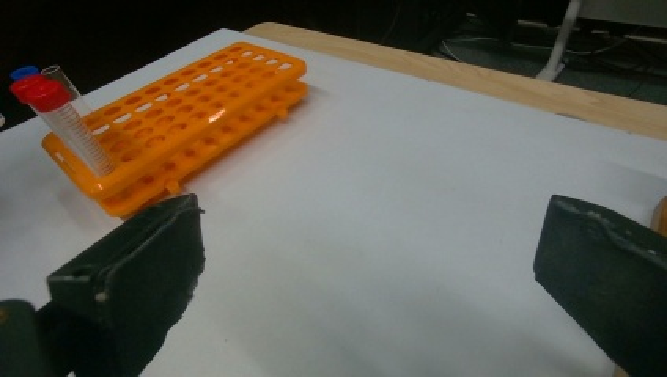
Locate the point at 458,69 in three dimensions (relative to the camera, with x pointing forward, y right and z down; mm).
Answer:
(455, 169, -160)

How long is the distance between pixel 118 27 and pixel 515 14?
1.45 metres

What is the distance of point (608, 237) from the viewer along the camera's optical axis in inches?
2.61

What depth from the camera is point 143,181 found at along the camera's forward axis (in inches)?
11.58

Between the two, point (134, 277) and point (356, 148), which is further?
point (356, 148)

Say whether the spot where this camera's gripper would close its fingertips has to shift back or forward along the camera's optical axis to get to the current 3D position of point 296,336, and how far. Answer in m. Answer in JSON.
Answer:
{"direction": "forward", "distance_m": 0.100}

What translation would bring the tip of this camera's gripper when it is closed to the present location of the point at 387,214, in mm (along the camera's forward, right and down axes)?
(160, 35, 12)

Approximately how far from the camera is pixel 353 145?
337mm

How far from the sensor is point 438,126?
34.3 centimetres

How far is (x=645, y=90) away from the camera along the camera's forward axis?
1.36 m

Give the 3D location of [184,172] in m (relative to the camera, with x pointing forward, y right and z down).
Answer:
(0.307, -0.133, -0.015)

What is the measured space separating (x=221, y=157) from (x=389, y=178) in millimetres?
170

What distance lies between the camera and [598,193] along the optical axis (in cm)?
26.4

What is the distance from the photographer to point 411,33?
154.5cm

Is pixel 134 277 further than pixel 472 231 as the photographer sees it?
No

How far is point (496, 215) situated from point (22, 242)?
0.39 metres

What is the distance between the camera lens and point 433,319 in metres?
0.21

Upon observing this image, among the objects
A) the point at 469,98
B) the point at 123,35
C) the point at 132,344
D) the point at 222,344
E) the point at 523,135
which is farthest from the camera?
the point at 123,35

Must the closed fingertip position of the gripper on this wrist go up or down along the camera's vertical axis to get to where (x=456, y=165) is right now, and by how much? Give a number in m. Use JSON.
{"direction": "up", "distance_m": 0.029}

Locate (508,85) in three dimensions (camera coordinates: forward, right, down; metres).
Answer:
(0.416, 0.217, -0.127)

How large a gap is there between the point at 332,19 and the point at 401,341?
62.04 inches

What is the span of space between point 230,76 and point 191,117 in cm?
8.0

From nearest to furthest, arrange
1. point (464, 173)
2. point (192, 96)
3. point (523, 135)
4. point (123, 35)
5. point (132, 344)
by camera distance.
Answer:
point (132, 344), point (464, 173), point (523, 135), point (192, 96), point (123, 35)

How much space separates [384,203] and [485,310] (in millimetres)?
108

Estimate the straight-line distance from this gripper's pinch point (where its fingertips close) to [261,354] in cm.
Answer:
14.3

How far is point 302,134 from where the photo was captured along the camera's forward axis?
1.173ft

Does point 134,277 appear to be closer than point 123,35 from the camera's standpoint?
Yes
